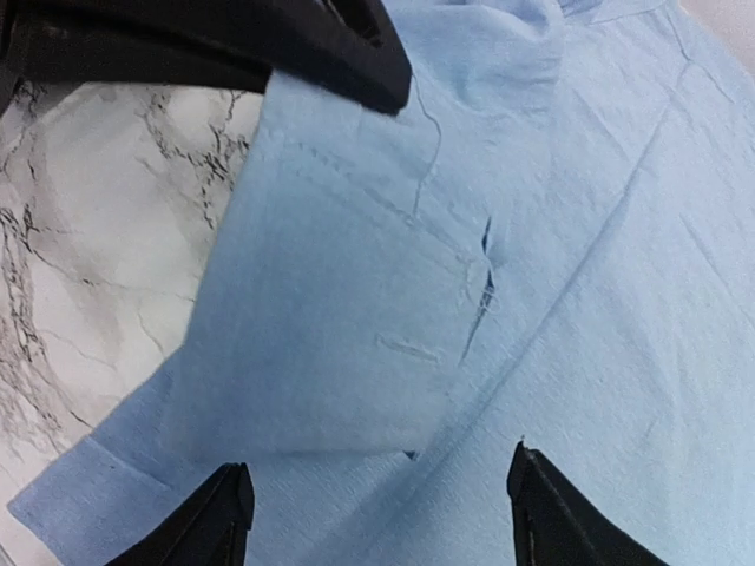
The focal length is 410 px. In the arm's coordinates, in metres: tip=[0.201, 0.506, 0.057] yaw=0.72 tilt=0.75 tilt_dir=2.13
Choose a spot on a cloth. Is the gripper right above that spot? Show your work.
Cloth: at (585, 171)
Where the gripper would land: (353, 461)
Error right in the image ≈ 0.116 m
Error up in the image ≈ 0.125 m
Image right, in the arm's axes = (cos(yaw), sin(yaw)) = (cos(0.72), sin(0.72)) = (0.752, 0.659)
Image up, in the arm's axes = (-sin(yaw), cos(yaw)) = (-0.659, 0.752)
Move = error right × image right + error up × image up = 0.116 × (0.752, 0.659) + 0.125 × (-0.659, 0.752) = (0.005, 0.170) m
New position = tip + move = (0.201, 0.506) + (0.005, 0.170) = (0.206, 0.676) m
Distance to move = √(0.005² + 0.170²) = 0.170 m
Lined up (within 0.02 m)? 0.170 ≥ 0.02, so no
